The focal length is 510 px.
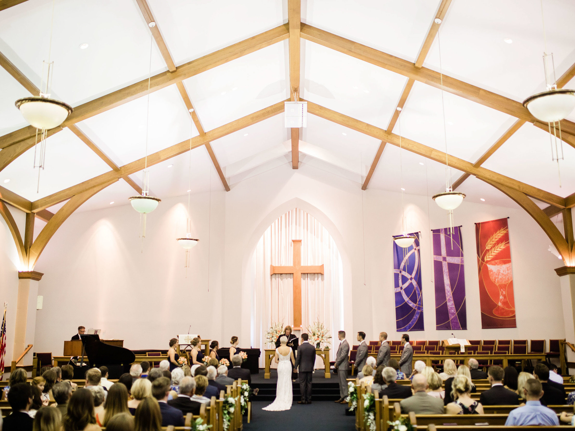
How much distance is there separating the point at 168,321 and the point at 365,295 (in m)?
5.28

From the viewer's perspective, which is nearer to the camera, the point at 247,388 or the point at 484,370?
the point at 247,388

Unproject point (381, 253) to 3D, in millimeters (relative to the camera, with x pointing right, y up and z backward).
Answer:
(2588, -1052, -14063)

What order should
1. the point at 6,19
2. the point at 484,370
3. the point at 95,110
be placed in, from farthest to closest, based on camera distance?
the point at 484,370, the point at 95,110, the point at 6,19

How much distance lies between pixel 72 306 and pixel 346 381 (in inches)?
301

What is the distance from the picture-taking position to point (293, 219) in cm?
1588

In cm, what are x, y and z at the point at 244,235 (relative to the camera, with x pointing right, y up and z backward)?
(-121, -56, -1444)

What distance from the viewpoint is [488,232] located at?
12.6 meters

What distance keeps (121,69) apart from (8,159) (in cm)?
243

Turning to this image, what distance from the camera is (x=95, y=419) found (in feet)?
10.0

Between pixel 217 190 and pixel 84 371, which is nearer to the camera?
pixel 84 371

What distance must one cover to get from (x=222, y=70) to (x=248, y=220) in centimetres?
604

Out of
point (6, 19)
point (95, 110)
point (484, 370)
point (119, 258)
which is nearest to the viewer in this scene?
point (6, 19)

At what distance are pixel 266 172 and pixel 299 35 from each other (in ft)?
21.4

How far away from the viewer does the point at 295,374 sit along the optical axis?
11.3m

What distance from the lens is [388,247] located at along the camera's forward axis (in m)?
14.0

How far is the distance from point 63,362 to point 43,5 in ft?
23.6

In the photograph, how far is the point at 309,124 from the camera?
1253 centimetres

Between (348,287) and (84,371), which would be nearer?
(84,371)

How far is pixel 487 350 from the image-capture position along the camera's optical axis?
11.8 metres

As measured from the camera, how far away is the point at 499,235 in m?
12.4

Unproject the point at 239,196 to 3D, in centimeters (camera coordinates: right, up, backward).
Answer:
(-139, 56, -1470)

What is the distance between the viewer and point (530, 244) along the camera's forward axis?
12073 millimetres
